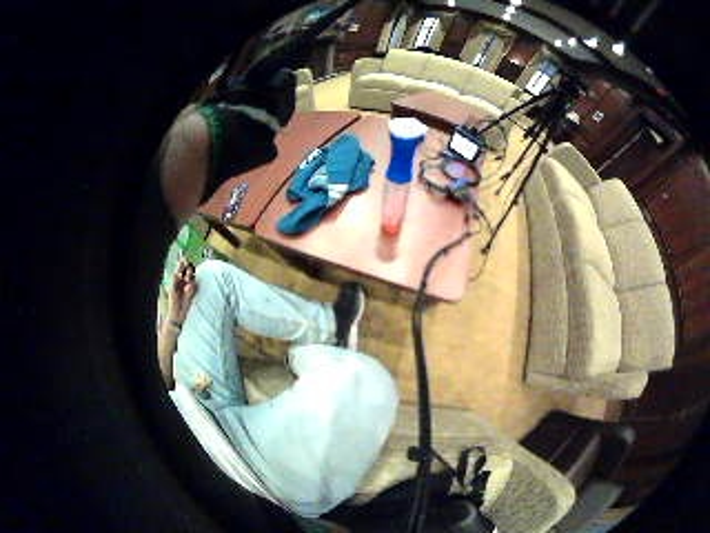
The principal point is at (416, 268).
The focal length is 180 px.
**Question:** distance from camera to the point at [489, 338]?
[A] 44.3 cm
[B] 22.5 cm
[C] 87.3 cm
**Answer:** [C]

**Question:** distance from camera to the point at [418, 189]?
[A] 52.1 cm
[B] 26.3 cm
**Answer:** [A]

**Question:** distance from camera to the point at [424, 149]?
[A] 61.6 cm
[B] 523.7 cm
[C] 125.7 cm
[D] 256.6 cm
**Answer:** [A]

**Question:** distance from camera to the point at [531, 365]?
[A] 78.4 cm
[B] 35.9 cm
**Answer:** [A]

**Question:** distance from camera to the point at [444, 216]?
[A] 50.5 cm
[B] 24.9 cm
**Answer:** [A]

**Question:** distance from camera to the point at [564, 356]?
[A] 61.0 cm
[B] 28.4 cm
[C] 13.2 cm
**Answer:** [A]

